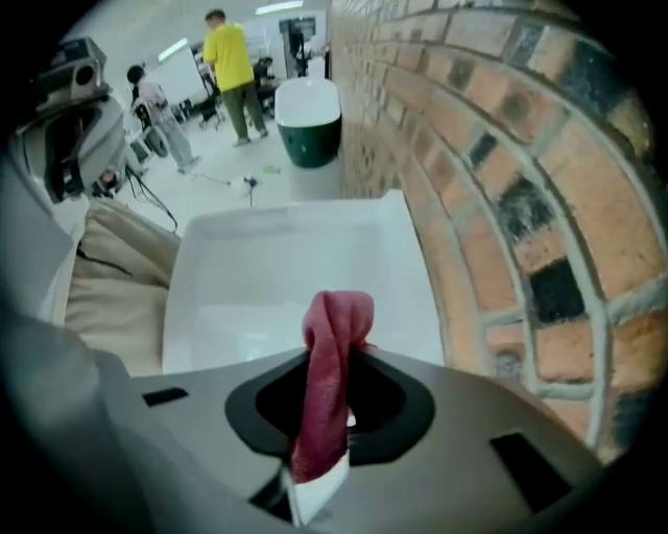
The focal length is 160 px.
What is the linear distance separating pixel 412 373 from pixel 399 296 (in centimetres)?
21.1

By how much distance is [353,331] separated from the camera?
0.10m

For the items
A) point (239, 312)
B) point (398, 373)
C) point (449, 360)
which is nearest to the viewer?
point (398, 373)

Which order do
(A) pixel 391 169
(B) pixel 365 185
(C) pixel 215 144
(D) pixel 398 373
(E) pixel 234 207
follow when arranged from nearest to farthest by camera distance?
(D) pixel 398 373, (A) pixel 391 169, (B) pixel 365 185, (E) pixel 234 207, (C) pixel 215 144

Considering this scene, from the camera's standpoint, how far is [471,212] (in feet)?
0.46

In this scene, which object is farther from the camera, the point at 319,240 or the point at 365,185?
the point at 365,185

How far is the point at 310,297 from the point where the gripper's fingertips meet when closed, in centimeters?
18.6

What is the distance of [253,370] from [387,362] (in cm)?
6.9

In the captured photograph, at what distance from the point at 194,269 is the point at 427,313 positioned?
0.47 meters

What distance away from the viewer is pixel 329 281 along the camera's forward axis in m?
0.30

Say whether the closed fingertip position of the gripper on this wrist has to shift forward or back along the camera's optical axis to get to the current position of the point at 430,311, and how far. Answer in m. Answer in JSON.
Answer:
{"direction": "forward", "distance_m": 0.116}

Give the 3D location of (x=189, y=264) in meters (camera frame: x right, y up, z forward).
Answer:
(-0.323, 0.000, 0.279)

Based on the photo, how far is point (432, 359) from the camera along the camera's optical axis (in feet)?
0.65

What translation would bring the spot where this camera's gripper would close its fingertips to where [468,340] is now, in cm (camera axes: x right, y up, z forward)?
(17.1, -4.0, 4.2)

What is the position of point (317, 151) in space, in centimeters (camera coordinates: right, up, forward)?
(-16.2, 110.9, 135.5)

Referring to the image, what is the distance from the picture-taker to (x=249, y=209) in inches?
12.46

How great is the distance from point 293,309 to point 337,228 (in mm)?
182

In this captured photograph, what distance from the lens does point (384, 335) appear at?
0.810 ft

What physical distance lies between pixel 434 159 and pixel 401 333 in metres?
0.28

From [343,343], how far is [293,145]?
172.8 centimetres

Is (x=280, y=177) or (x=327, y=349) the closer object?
(x=327, y=349)

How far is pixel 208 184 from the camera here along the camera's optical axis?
156.1cm

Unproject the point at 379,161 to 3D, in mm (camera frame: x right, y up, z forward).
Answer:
(133, 307, 410)

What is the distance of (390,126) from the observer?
29.6 cm

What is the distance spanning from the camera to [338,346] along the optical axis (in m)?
0.09

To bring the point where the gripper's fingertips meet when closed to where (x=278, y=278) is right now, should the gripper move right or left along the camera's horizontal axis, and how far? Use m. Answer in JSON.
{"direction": "left", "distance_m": 0.104}

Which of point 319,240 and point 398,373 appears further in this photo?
point 319,240
